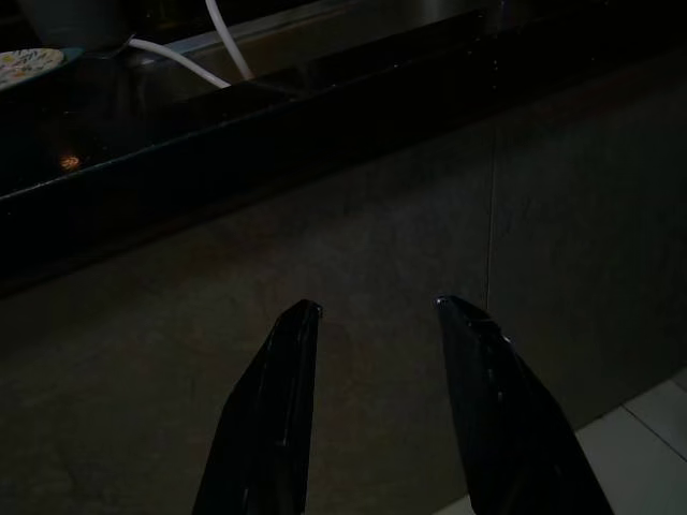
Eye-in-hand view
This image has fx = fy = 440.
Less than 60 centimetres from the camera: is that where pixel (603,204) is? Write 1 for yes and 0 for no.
1
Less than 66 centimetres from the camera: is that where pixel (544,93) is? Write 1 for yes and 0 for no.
1
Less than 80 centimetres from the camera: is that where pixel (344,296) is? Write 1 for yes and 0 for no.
1
